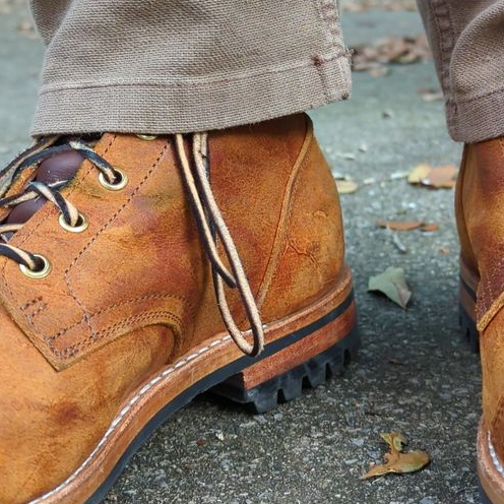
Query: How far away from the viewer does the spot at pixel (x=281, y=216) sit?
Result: 590 millimeters.
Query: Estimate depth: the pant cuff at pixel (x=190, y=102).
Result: 555 millimeters.
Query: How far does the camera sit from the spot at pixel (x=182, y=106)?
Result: 554 millimeters.
